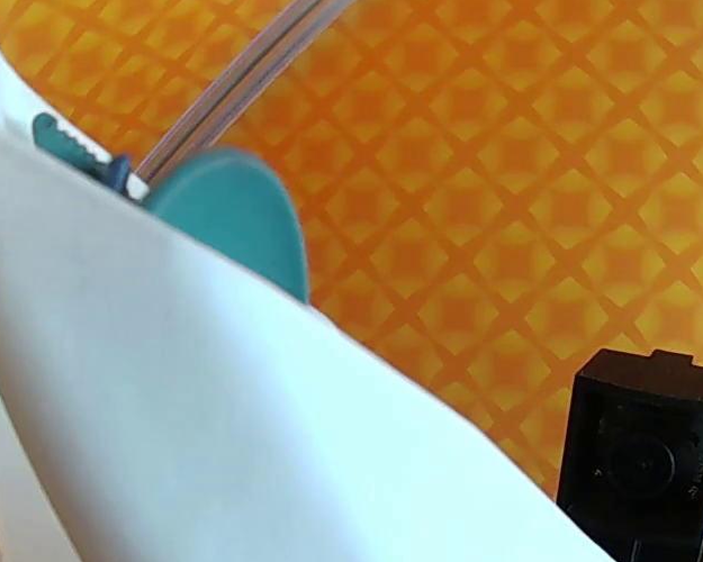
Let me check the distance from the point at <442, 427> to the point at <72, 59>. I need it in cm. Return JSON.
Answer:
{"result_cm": 65.1}
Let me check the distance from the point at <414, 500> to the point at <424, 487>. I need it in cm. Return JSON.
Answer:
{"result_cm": 0.3}
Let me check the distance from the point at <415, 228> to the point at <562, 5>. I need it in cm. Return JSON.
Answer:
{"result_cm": 27.7}
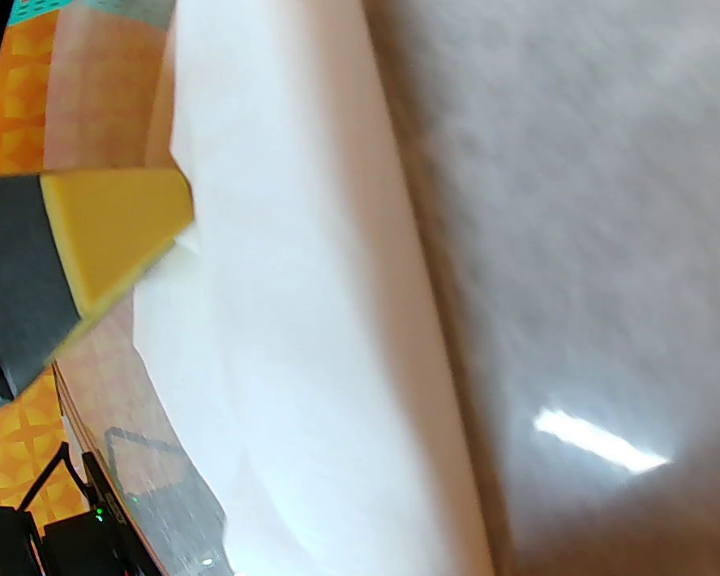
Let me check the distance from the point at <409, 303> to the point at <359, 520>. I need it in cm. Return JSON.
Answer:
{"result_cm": 4.0}
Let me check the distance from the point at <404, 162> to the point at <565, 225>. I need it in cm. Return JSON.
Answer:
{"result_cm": 2.8}
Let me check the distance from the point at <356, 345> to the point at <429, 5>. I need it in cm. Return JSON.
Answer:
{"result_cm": 5.2}
